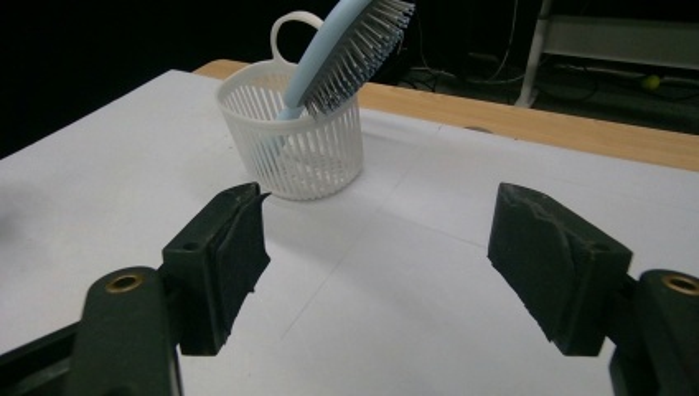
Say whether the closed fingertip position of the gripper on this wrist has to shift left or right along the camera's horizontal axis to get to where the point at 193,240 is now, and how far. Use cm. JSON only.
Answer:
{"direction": "left", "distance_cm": 4.0}

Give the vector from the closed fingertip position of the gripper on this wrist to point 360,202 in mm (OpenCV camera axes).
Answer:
(2, -2, 218)

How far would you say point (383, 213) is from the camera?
1.038 feet

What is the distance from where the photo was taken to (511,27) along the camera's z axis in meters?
1.478

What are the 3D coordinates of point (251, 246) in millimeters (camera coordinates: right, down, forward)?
(-24, 12, 88)

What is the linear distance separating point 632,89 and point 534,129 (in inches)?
65.75

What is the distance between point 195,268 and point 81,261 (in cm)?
33.5

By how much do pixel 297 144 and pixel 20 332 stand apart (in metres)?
0.258

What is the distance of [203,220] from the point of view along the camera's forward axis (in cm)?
7.9

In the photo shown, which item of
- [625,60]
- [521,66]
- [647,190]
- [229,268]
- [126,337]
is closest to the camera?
[126,337]

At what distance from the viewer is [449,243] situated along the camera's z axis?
0.283m

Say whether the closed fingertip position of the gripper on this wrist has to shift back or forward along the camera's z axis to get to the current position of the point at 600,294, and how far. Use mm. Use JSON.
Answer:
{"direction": "back", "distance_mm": 44}

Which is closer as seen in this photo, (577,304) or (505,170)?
(577,304)

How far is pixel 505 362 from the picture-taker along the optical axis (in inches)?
8.43

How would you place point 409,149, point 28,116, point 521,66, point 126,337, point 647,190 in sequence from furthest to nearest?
point 521,66 > point 28,116 > point 409,149 > point 647,190 > point 126,337

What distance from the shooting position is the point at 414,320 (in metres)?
0.240

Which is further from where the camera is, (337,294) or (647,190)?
(647,190)

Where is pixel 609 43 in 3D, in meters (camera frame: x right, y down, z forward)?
(0.970, -0.574, 1.325)

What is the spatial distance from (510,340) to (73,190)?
465mm

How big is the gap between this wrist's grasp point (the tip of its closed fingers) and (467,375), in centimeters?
15.3

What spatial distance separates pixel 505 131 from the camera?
0.414 meters

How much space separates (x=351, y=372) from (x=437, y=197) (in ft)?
0.549

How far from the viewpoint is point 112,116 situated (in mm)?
537

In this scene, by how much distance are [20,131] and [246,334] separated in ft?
3.627

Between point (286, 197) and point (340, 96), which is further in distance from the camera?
point (286, 197)

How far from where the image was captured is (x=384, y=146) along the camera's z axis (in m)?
0.390

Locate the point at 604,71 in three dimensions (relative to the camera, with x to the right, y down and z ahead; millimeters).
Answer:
(1239, -611, 1725)
